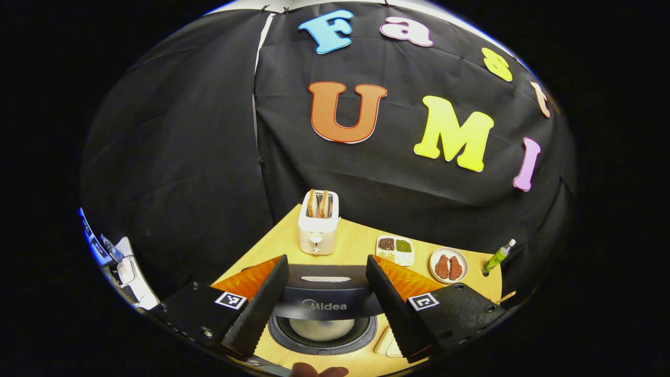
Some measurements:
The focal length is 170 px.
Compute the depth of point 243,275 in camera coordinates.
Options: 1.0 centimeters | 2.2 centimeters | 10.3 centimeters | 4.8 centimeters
10.3 centimeters
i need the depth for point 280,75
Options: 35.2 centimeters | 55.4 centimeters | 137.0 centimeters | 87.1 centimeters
55.4 centimeters
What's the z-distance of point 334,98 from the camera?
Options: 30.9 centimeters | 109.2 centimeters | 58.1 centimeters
58.1 centimeters
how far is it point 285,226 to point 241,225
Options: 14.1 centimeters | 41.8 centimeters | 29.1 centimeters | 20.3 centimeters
41.8 centimeters
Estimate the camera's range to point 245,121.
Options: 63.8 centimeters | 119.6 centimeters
63.8 centimeters
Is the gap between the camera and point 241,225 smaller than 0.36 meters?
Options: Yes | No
No
